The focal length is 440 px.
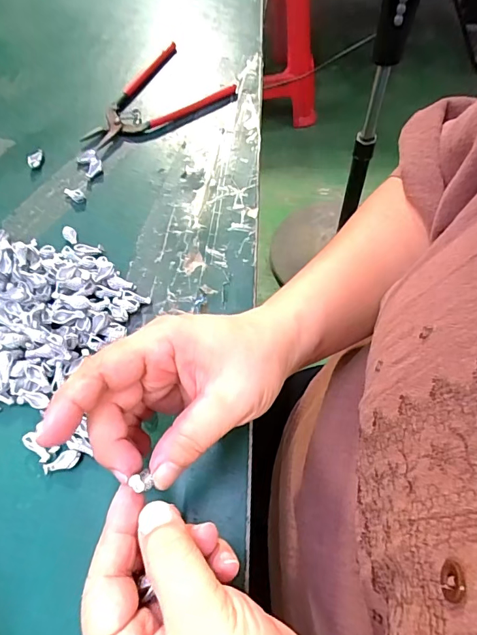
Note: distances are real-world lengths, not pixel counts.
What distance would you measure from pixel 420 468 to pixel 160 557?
0.108 meters

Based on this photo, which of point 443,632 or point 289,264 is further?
point 289,264

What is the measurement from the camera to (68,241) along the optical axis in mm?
349

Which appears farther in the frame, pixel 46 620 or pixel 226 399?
pixel 46 620

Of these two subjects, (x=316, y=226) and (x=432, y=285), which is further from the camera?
(x=316, y=226)

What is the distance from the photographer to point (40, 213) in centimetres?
37.2

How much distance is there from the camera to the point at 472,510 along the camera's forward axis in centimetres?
15.0

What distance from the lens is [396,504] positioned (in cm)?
18.3

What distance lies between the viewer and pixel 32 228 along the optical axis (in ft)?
1.194

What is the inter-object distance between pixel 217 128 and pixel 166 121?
0.048m

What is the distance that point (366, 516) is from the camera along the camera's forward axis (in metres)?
0.206

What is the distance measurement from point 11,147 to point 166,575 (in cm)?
40.6

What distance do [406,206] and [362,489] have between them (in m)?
0.187

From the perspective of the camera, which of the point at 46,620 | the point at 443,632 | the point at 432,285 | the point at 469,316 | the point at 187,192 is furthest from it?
the point at 187,192

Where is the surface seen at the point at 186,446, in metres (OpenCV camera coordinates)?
(-0.025, 0.062, 0.207)

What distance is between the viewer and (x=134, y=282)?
0.328 m

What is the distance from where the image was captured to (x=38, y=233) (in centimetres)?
36.2

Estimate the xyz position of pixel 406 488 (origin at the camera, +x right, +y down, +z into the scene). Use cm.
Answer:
(6.9, 7.0, 17.9)

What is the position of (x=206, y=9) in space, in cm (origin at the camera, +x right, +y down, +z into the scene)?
(-3.8, -36.4, 51.7)

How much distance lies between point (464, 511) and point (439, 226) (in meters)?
0.168

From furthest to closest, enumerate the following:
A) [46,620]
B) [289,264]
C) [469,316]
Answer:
[289,264], [46,620], [469,316]

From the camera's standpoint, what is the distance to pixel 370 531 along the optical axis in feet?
0.663

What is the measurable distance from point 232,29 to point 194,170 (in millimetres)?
218
